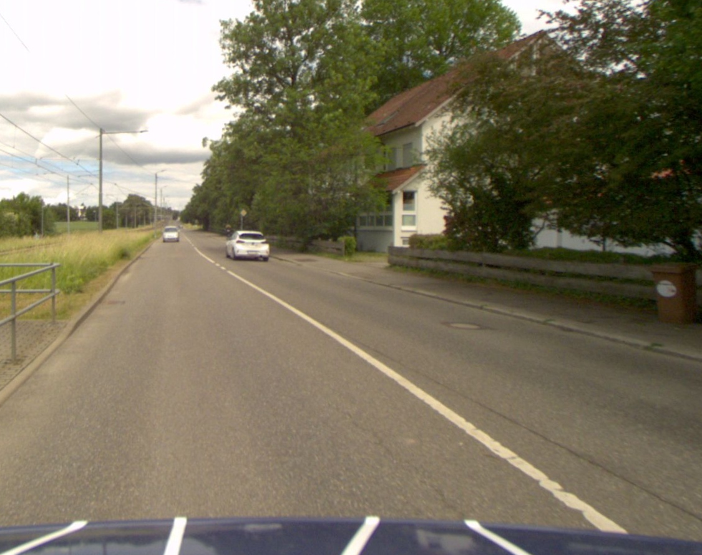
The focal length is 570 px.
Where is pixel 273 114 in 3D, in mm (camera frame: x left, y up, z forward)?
(4962, 10245, 35439)

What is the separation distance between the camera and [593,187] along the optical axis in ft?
38.6

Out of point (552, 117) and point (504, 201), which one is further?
point (504, 201)

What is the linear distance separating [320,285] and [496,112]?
6.64m

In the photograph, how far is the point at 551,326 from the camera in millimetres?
10998

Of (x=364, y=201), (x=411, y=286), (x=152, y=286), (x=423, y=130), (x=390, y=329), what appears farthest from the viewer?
(x=423, y=130)

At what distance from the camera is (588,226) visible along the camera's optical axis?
1271 centimetres

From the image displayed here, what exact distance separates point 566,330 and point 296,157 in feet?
89.1

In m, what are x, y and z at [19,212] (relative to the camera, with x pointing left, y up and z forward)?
(44.57, 8.49, 67.87)

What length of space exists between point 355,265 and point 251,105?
43.8ft

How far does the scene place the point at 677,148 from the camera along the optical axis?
10551 millimetres

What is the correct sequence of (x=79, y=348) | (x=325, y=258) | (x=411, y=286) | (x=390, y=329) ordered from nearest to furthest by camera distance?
(x=79, y=348) → (x=390, y=329) → (x=411, y=286) → (x=325, y=258)

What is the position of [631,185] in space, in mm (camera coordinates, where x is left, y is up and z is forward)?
(-4358, 1572, 11127)

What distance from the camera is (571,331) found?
10.6m

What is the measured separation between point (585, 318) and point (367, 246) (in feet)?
83.5

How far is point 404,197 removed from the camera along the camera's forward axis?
33584mm

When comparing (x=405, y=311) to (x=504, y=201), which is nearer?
(x=405, y=311)

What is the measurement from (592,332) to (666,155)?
2.92m

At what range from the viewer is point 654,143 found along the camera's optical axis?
34.3 ft

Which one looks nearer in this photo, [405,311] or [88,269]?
[405,311]

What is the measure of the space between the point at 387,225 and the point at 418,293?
19.5m

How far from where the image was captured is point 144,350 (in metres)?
7.48

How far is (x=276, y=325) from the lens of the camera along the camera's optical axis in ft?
32.2
